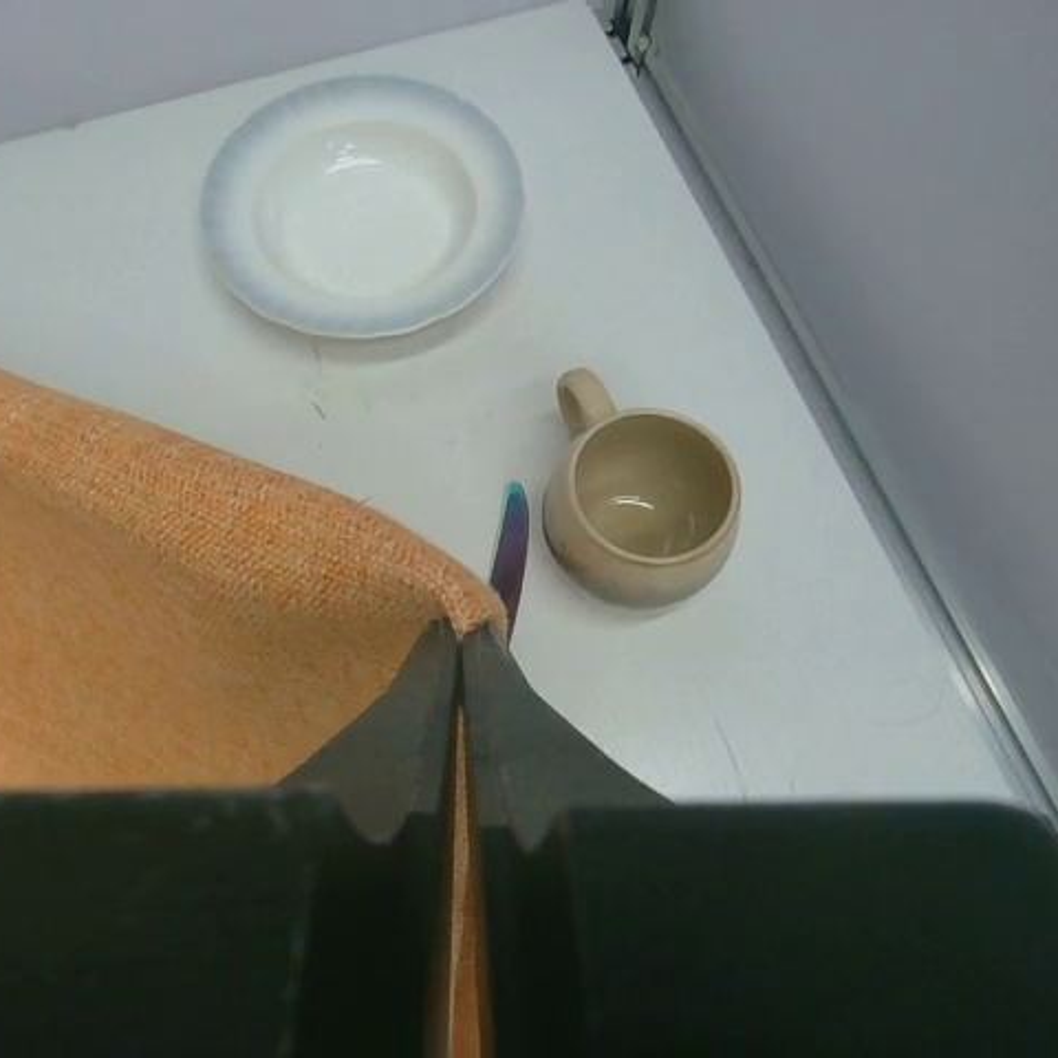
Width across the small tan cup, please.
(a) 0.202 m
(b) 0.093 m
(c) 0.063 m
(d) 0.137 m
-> b
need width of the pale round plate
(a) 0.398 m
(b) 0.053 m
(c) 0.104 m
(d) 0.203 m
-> d
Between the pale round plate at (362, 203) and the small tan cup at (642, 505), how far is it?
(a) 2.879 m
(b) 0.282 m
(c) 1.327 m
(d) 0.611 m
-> b
